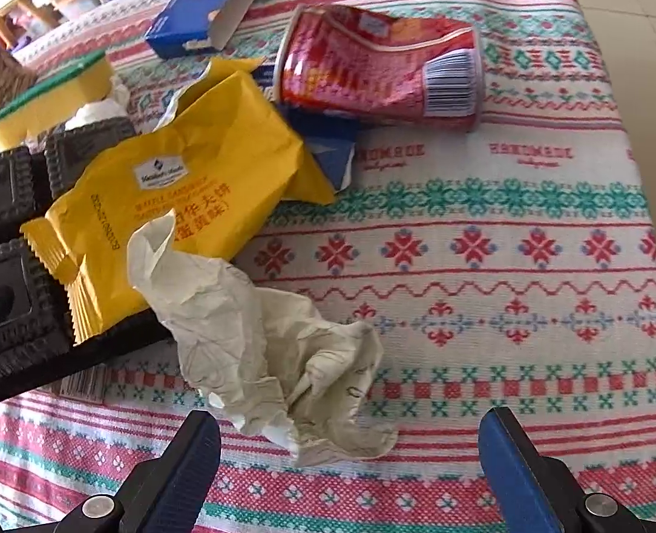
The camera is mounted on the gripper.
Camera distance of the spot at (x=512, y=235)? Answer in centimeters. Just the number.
17.6
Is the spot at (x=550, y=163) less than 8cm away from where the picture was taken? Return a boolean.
false
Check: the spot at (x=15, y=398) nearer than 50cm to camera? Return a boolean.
true
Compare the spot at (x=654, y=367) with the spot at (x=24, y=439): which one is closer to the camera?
spot at (x=654, y=367)
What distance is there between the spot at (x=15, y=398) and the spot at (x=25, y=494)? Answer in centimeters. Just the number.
5.8
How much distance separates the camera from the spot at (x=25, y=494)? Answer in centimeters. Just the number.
18.9
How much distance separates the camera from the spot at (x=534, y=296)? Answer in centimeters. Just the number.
16.5
